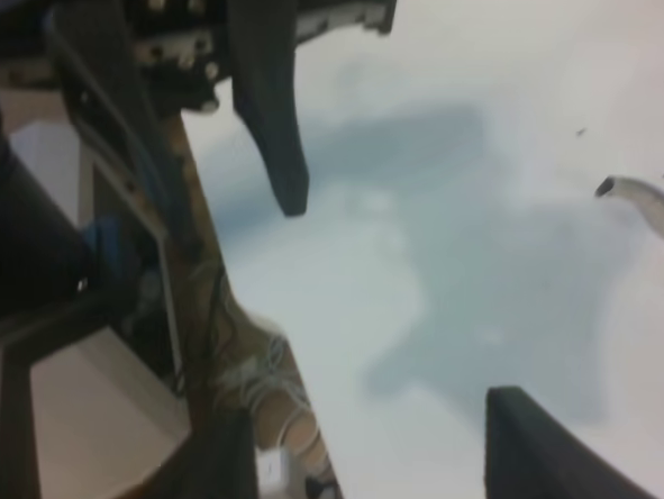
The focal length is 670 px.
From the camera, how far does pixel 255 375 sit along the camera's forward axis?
1325 millimetres

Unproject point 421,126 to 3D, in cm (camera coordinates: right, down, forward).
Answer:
(6.9, -9.5, 52.2)

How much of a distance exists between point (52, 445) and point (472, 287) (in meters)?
0.897

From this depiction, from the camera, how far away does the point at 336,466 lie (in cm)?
34.0

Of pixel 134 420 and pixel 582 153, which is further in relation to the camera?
pixel 134 420

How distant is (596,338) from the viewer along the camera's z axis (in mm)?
335

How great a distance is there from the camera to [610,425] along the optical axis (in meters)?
0.301

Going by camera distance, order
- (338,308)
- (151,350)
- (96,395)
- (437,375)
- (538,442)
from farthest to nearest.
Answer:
(151,350) → (96,395) → (338,308) → (437,375) → (538,442)

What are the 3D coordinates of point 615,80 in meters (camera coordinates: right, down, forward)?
(0.196, -0.117, 0.473)

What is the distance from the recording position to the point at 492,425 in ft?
0.346

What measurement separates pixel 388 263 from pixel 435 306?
5.2 centimetres

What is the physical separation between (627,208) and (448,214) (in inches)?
4.19

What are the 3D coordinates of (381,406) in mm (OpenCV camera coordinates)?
(26, 82, 355)

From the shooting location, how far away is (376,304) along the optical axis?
16.06 inches

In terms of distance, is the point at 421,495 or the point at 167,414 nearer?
the point at 421,495

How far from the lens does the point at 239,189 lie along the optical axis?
0.557 metres

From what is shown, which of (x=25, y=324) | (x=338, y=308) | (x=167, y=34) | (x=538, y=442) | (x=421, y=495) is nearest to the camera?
(x=538, y=442)

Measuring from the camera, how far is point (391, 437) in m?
0.340

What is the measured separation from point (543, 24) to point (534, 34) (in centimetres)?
1.5

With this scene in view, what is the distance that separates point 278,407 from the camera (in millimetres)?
1251

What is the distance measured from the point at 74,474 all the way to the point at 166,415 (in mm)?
170

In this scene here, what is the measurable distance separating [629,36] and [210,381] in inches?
41.77

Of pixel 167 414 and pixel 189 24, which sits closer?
pixel 189 24
